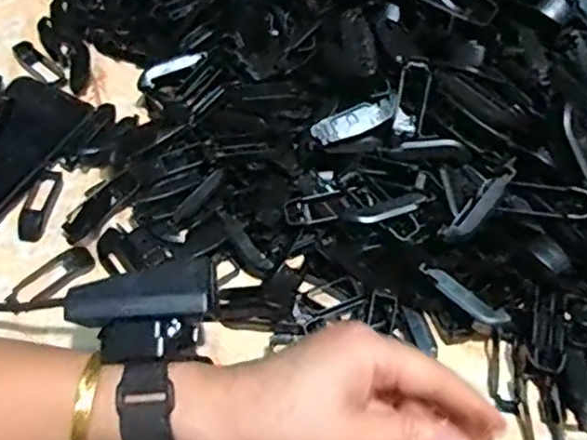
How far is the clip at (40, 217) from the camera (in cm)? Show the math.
Edge pixels: (53, 170), (23, 241)
Actual size ~ 5.2 cm
Size in the image = sqrt((53 - 23)**2 + (241 - 170)**2) = 77 px
Focal length ~ 610 px
Depth = focal length * actual size / size in the image = 610 * 5.2 / 77 = 41.2 cm
